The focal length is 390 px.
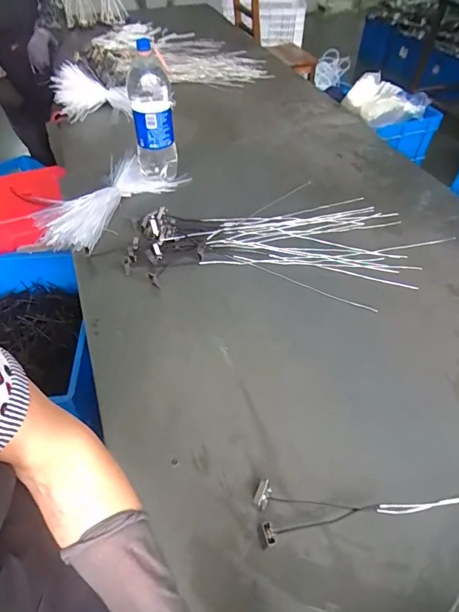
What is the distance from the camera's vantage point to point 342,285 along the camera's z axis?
2.697 feet

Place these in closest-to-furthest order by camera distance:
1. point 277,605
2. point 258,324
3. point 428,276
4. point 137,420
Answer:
point 277,605, point 137,420, point 258,324, point 428,276

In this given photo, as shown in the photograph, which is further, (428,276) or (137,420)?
(428,276)

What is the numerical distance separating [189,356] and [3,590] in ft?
1.443

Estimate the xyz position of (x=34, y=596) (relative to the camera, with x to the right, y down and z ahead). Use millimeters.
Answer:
(-178, 264, 340)

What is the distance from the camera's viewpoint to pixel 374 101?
4.826 feet

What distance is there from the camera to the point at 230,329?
75.2 centimetres

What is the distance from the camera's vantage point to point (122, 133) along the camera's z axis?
1.345m

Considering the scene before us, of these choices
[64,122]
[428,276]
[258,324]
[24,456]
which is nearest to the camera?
[24,456]

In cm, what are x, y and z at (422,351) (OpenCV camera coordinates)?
(35.4, 8.4, 71.8)

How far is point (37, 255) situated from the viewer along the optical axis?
1192mm

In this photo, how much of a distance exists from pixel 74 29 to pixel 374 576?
111.66 inches

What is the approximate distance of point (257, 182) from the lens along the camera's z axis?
1226 millimetres

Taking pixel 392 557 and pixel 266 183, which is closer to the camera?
pixel 392 557

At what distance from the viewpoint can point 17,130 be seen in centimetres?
206.5

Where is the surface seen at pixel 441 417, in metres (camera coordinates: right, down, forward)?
(0.347, 0.183, 0.638)

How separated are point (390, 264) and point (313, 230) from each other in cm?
19.2

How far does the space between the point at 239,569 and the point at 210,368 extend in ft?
1.009

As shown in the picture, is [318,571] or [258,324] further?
[258,324]

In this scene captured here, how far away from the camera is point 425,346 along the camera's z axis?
0.726m

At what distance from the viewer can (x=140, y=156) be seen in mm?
1045

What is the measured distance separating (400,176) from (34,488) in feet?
3.548

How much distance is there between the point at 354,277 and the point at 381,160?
0.530m
